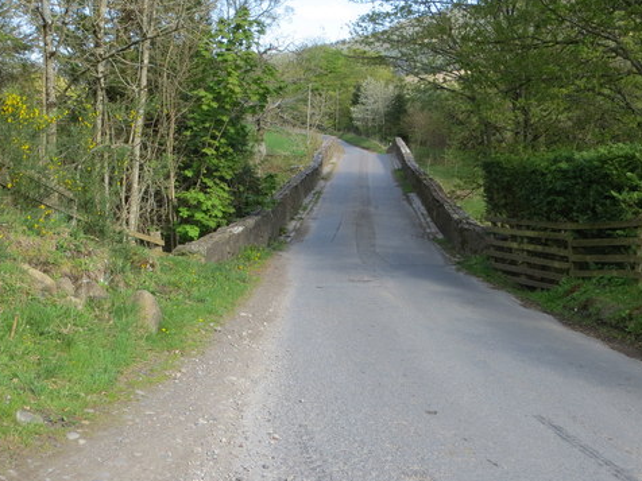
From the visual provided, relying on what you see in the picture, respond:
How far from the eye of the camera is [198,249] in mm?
12713

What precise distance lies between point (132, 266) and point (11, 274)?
3.01 meters

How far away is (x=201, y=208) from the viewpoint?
1656 centimetres

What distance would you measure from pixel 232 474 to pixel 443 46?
23675 millimetres

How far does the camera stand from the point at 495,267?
15.0 metres

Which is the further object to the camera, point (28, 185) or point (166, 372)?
point (28, 185)

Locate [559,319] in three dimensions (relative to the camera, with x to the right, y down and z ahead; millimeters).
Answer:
(3944, 1311, 10387)

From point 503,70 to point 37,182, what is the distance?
14.6 m

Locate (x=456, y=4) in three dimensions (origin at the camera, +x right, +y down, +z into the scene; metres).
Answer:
(5.23, -9.11, 23.61)

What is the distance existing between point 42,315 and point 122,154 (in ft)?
16.5

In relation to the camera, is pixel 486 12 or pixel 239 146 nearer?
pixel 239 146

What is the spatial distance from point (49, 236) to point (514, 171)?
10558mm

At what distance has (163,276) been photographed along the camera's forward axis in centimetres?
1032

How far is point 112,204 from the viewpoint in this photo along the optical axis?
9.90 meters

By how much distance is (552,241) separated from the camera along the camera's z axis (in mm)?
12931

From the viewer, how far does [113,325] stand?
7366mm

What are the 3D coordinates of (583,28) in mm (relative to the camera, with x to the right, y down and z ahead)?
(6780, -5474, 15831)

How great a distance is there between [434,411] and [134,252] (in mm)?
6129

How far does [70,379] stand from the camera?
224 inches

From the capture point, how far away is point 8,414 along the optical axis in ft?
15.6

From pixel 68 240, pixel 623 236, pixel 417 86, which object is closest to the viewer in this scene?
pixel 68 240

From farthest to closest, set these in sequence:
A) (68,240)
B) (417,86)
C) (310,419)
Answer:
(417,86), (68,240), (310,419)

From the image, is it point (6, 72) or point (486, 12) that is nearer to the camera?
point (6, 72)
